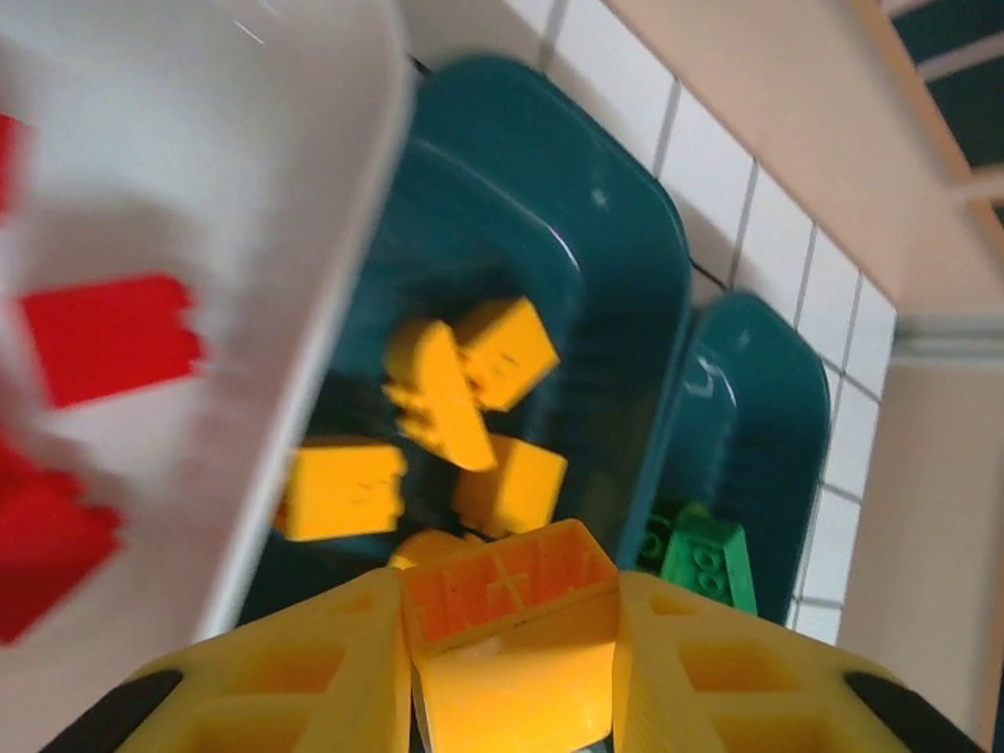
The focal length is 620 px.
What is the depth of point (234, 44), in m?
0.210
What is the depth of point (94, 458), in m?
0.195
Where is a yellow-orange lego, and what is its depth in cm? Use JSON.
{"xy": [504, 341], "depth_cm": 25.7}
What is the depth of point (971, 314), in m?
0.590
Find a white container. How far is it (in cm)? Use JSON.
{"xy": [217, 140], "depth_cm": 21.1}
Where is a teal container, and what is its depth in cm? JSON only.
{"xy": [750, 400], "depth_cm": 40.2}
